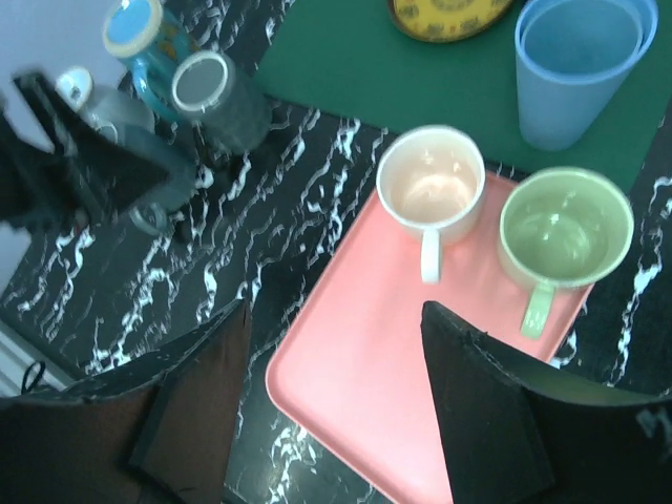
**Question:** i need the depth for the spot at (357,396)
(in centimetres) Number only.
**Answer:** 39.7

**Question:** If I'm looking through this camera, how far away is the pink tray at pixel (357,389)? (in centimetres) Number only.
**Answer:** 39.9

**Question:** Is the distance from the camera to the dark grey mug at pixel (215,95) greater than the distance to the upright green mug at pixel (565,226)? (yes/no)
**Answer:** Yes

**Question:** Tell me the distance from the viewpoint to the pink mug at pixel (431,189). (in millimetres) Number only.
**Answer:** 422

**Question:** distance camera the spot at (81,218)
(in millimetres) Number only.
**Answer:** 275

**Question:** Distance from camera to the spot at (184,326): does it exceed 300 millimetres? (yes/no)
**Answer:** Yes

